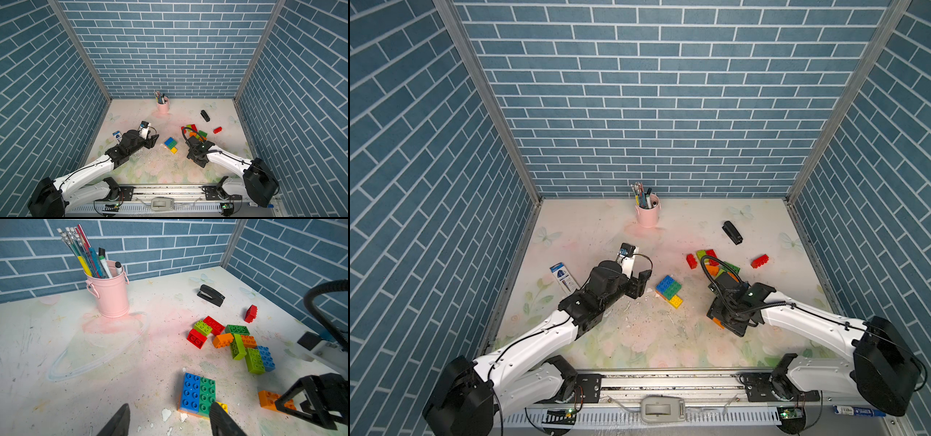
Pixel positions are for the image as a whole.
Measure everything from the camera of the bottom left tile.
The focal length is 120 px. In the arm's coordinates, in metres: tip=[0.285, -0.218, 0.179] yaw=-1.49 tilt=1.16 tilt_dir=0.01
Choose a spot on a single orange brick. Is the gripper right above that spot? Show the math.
Single orange brick: at (269, 399)
Going straight down, the gripper lands at: (156, 426)
Error right in the picture ≈ 0.241 m
Error up in the picture ≈ 0.044 m
Picture right, in the arm's axes = (cos(yaw), sin(yaw)) = (cos(-1.49), sin(-1.49)) = (0.081, -0.997)
Picture up, in the arm's axes = (-sin(yaw), cos(yaw)) = (0.997, 0.081)
Move = error right × picture right + error up × picture up = 0.241 × (0.081, -0.997) + 0.044 × (0.997, 0.081) = (0.063, -0.237) m
Goal = tip + move = (0.285, -0.218) + (0.063, -0.237) = (0.348, -0.455) m
Distance to move = √(0.063² + (-0.237)²) = 0.245 m
Lined up (within 0.02 m)? 0.245 ≥ 0.02, so no
